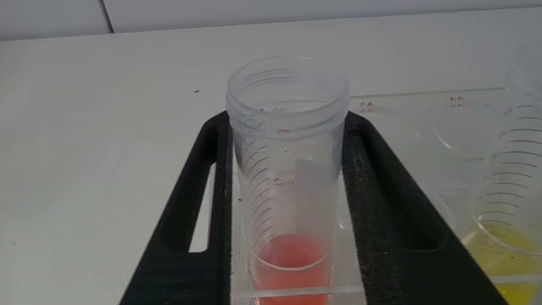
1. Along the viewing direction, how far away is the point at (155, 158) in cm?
~25.0 cm
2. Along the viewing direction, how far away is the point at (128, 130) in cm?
~26.7 cm
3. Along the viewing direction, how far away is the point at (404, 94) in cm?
~28.2 cm
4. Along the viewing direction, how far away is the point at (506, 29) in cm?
~32.5 cm
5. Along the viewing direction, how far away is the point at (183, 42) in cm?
~32.6 cm
